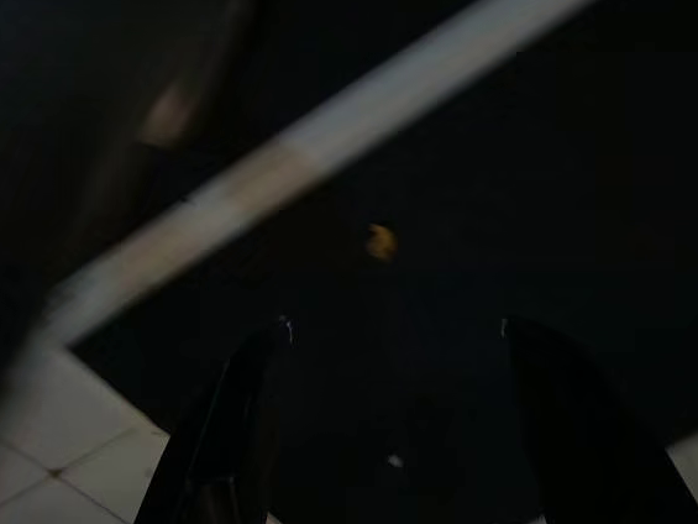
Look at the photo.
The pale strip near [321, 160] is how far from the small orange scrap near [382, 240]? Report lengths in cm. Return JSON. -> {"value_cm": 8.9}
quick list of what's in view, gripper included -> two dark gripper fingers, small orange piece, small white bit, pale strip, black surface, pale floor tiles
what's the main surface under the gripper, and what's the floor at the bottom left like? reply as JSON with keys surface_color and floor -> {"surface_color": "black", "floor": "pale tiles"}
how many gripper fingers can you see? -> two
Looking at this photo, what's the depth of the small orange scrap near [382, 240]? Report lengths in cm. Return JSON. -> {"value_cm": 45.1}
